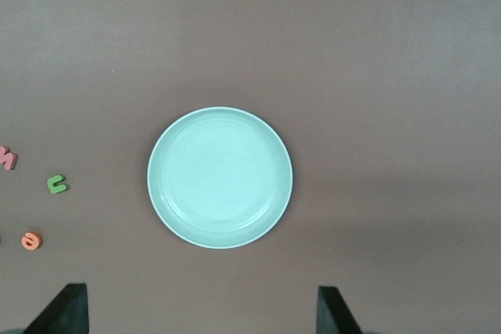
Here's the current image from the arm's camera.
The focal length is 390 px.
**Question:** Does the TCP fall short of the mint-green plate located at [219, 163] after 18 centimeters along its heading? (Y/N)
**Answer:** Y

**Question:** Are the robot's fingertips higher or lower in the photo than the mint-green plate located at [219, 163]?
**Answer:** lower

